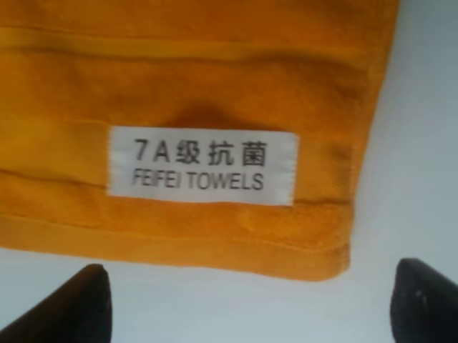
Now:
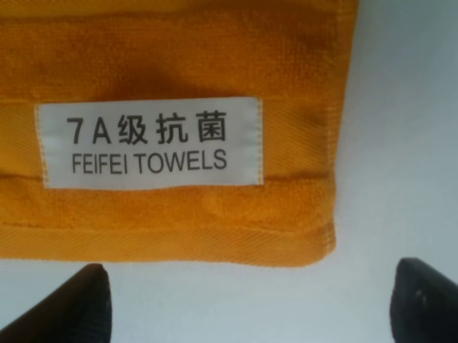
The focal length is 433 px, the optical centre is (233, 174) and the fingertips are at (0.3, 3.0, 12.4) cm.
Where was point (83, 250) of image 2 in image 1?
[129, 252]
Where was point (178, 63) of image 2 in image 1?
[233, 101]
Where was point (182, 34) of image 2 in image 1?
[238, 78]
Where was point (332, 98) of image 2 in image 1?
[358, 138]
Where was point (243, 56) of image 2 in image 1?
[287, 99]
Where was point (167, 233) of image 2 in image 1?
[204, 242]
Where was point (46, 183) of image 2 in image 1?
[108, 191]
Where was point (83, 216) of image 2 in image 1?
[134, 222]
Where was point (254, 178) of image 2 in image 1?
[284, 200]
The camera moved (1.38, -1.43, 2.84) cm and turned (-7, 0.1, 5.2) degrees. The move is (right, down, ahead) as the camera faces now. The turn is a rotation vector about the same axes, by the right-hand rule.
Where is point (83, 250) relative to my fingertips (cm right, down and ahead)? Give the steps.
Same point in image 1: (129, 252)
Lens distortion: small
Without the rotation = (129, 252) rotated by (7, -0.1, -5.2) degrees = (135, 207)
Disparity in x = 135 − 83 = 52 px
Pixels from centre = 135 − 233 = -98 px
Depth = (focal length × move right − pixels from centre × move ahead) / disparity = (433 × 1.38 − (-98) × 2.84) / 52 = (597.54 − (-278.32)) / 52 = 875.86 / 52 = 16.8 cm
Right of the camera = (x − centre x) × depth / focal length = (83 − 233) × 16.8 / 433 = -5.8 cm
Down from the camera = (y − centre y) × depth / focal length = (250 − 174) × 16.8 / 433 = 2.9 cm
Offset = (right, down, depth) − fingertips = (-5.8, 2.9, 16.8) − (0.3, 3.0, 12.4) = (-6.1, -0.1, 4.4) cm
Between the fingers? no
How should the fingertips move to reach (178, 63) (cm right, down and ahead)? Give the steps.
Same point in image 1: (233, 101)
Lens distortion: small
Without the rotation = (233, 101) rotated by (7, -0.1, -5.2) degrees = (223, 46)
Disparity in x = 223 − 178 = 45 px
Pixels from centre = 223 − 233 = -10 px
Depth = (focal length × move right − pixels from centre × move ahead) / disparity = (433 × 1.38 − (-10) × 2.84) / 45 = (597.54 − (-28.4)) / 45 = 625.94 / 45 = 13.9 cm
Right of the camera = (x − centre x) × depth / focal length = (178 − 233) × 13.9 / 433 = -1.8 cm
Down from the camera = (y − centre y) × depth / focal length = (63 − 174) × 13.9 / 433 = -3.6 cm
Offset = (right, down, depth) − fingertips = (-1.8, -3.6, 13.9) − (0.3, 3.0, 12.4) = (-2.1, -6.6, 1.5) cm
Between the fingers? no
